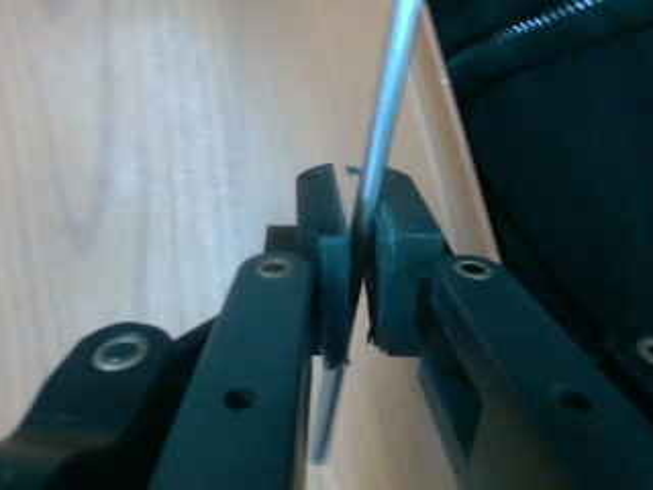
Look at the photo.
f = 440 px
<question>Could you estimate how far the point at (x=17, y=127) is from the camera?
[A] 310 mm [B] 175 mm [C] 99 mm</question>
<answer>B</answer>
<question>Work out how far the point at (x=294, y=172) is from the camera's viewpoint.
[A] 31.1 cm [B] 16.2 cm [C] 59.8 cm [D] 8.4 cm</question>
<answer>B</answer>
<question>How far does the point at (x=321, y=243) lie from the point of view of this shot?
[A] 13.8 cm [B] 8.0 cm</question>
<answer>B</answer>
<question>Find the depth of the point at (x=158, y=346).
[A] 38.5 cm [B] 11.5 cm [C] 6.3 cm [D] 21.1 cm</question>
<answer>C</answer>
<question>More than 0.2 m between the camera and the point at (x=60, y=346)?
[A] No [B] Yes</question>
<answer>A</answer>
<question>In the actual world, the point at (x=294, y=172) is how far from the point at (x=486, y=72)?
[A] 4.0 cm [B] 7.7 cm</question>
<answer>B</answer>
